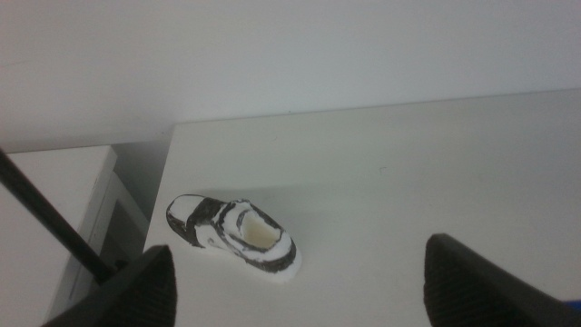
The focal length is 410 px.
The shoe at (234, 233) lies ahead of the gripper tips, along the gripper axis, by 24 centimeters.
Centering the tool tip on the shoe at (234, 233) calls for a sideways translation of 6 centimeters to the left.
